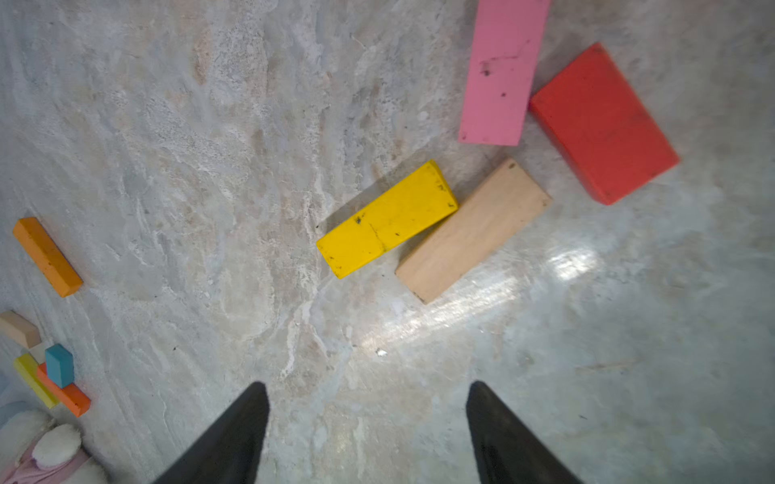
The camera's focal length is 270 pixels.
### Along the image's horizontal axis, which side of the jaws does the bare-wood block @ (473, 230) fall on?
Right.

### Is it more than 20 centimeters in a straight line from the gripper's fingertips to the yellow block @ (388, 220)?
No.

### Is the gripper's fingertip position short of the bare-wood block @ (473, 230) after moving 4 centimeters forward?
Yes.

